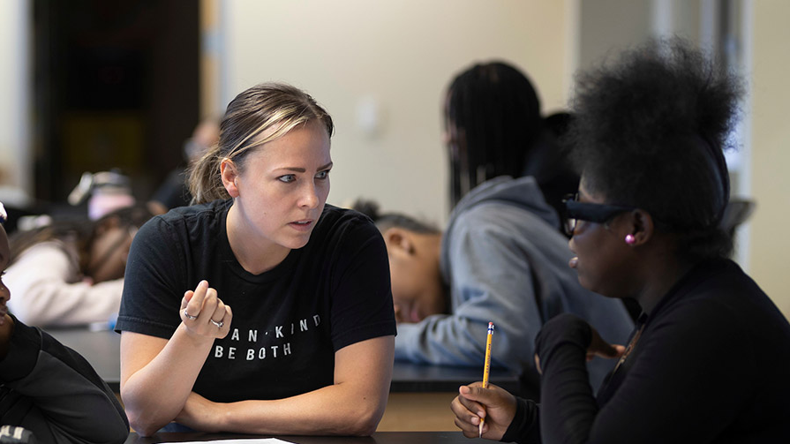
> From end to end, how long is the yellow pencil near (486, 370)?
0.17 metres
